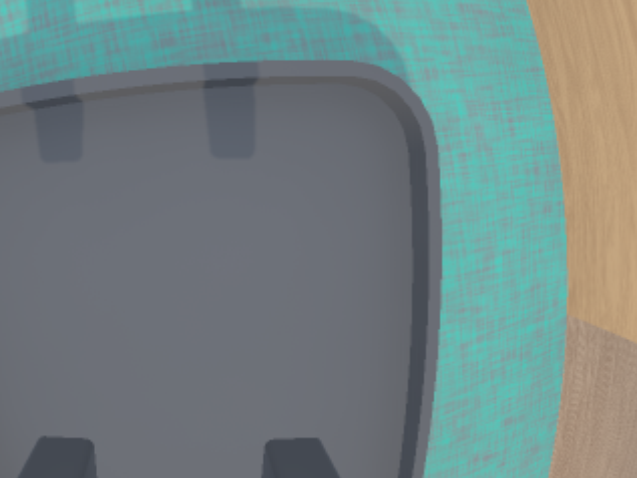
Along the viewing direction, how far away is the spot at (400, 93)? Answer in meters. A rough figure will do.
0.13 meters.
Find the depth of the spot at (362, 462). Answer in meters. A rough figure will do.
0.15 meters.
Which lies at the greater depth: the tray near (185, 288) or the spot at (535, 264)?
The spot at (535, 264).
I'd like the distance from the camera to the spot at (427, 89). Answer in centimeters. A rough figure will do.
15 centimeters.
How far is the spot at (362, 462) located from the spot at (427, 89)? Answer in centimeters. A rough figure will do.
13 centimeters.
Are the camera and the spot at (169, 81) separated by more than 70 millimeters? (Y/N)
Y.
